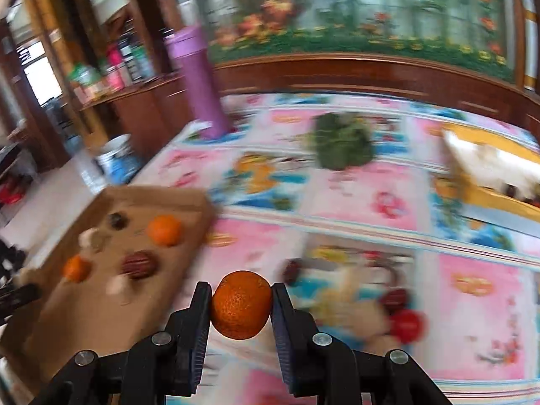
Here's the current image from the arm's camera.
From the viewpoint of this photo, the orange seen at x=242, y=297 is 11.0 cm away.
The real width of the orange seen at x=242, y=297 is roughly 2.7 cm.
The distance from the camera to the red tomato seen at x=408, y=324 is 15.1 cm.
